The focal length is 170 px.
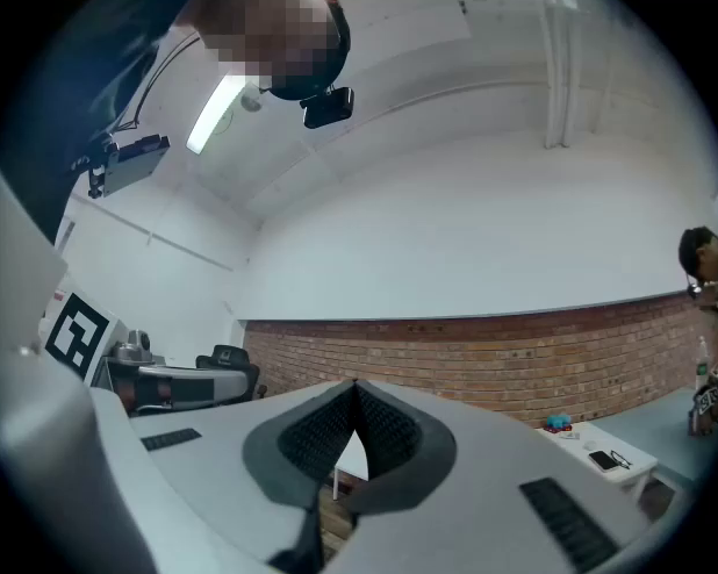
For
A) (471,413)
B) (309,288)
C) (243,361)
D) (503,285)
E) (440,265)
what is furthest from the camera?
(309,288)

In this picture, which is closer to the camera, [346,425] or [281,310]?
[346,425]

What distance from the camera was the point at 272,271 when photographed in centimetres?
203.9

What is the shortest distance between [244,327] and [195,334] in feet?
2.31

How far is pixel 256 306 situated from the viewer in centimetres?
198.5

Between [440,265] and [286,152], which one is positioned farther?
[286,152]

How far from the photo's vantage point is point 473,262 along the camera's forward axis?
947mm

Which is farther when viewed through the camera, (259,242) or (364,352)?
(259,242)

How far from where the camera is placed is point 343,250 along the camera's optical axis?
1.52 m

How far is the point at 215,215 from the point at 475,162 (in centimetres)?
322.3

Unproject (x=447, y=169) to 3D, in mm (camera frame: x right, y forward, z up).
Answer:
(758, 1267, 1015)

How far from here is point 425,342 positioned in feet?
3.49

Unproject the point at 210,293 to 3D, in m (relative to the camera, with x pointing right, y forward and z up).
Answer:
(-2.014, 1.968, -0.065)

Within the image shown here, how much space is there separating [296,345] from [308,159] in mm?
2071

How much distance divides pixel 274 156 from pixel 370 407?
2498 millimetres

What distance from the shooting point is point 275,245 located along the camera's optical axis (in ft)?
7.28

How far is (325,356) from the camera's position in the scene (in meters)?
1.41

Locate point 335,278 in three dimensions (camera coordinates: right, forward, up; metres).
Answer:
(-0.199, 1.452, 0.073)

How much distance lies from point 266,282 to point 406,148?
219.8cm

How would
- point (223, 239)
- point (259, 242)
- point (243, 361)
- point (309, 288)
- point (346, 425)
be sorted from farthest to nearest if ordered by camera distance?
point (259, 242) > point (223, 239) > point (309, 288) > point (243, 361) > point (346, 425)

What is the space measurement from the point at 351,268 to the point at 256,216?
94.77 inches

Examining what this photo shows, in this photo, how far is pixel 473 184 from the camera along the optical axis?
43.58 inches

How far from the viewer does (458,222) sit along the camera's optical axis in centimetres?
107.7
